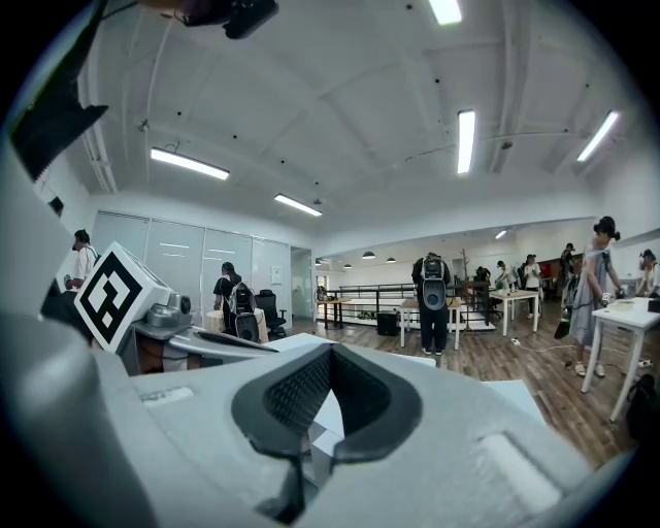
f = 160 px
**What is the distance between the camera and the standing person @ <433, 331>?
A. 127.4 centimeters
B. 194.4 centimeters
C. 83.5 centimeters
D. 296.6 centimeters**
B

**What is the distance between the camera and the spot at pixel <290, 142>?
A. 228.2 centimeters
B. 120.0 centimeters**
A

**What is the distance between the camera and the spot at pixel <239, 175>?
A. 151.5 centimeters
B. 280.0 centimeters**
B

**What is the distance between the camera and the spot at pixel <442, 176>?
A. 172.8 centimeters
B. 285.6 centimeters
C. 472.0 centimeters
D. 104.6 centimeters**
B

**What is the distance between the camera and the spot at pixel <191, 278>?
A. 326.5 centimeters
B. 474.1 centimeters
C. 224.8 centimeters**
C

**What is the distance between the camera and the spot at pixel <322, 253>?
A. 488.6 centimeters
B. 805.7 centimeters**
A

